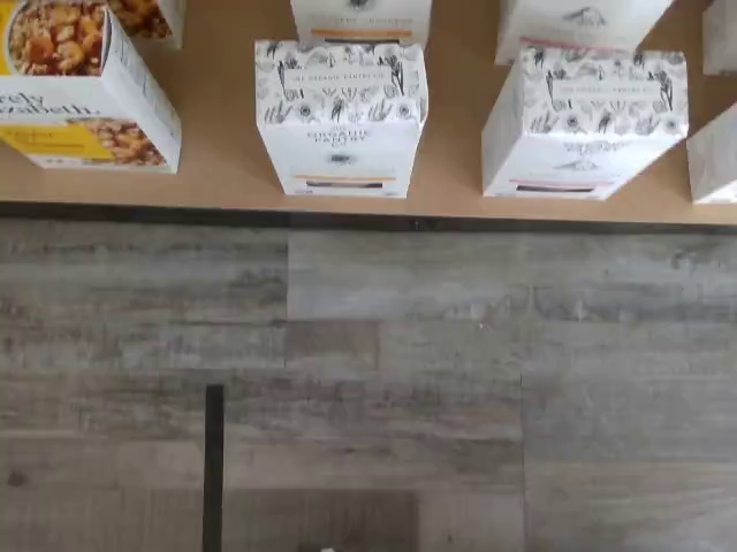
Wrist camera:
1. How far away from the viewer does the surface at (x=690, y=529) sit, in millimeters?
Around 703 mm.
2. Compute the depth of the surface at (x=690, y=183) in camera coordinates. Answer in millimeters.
I'd say 683 mm.
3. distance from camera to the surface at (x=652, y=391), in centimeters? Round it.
Close to 72 cm.
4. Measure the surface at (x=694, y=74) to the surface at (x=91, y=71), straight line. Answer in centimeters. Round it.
Best guess: 57 cm.
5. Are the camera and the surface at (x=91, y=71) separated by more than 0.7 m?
No.
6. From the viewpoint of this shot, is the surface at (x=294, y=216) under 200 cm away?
Yes.
